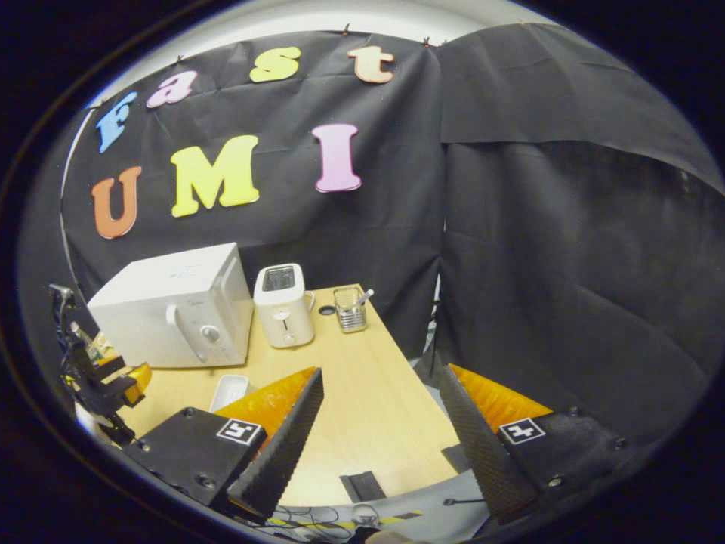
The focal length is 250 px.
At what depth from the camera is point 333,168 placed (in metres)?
0.82

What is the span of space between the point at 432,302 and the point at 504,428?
120.0 cm

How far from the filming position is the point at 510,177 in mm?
586

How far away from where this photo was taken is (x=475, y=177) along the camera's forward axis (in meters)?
0.73

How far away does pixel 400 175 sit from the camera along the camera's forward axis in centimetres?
88.6

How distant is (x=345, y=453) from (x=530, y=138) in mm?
971

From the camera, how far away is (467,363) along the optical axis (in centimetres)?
97.0

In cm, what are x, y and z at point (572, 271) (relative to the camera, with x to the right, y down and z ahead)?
(55.9, -0.6, 45.4)

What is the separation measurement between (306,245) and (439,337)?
0.95 m

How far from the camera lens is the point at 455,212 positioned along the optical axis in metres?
0.89

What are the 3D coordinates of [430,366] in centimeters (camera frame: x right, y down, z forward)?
(42.9, 67.5, 136.4)

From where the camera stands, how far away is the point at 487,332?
2.712ft

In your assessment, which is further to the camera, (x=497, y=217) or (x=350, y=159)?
(x=350, y=159)

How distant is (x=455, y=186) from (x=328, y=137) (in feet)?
1.77

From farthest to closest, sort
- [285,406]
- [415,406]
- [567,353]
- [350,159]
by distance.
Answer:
[350,159]
[567,353]
[415,406]
[285,406]

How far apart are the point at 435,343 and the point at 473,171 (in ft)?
3.61

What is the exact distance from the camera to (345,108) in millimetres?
727

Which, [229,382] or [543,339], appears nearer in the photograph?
[229,382]

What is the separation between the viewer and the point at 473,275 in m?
0.86

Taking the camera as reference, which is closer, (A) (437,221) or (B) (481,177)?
(B) (481,177)

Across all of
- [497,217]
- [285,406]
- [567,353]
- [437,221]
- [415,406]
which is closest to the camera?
[285,406]

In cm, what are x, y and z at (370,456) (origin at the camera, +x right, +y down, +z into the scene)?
(0.9, 36.9, 30.1)

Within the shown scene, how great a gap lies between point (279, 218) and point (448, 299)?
33.17 inches
